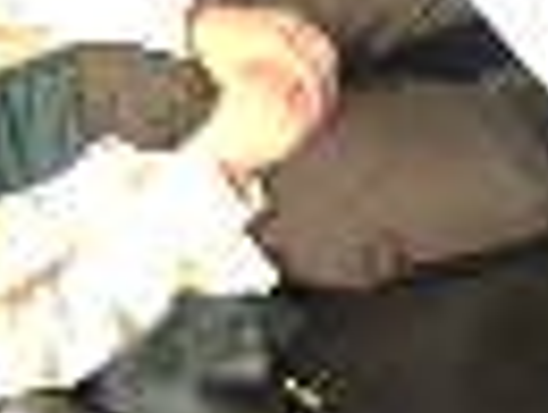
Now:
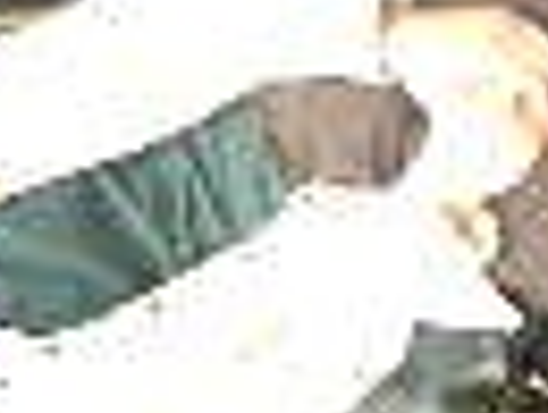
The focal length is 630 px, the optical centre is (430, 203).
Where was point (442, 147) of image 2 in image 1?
[226, 119]
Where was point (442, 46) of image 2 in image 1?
[238, 34]
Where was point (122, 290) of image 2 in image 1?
out of view
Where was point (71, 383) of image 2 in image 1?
out of view
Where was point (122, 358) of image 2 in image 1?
out of view
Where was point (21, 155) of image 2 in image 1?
out of view
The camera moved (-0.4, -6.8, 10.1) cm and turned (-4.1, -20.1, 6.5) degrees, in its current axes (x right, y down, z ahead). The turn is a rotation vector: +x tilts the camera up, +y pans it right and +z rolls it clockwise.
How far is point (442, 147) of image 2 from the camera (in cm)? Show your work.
Same point in image 1: (226, 119)
Lens distortion: too large to triangulate
Depth ≈ 47.6 cm
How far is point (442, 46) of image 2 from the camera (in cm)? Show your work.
Same point in image 1: (238, 34)
Lens distortion: too large to triangulate
Depth ≈ 44.1 cm
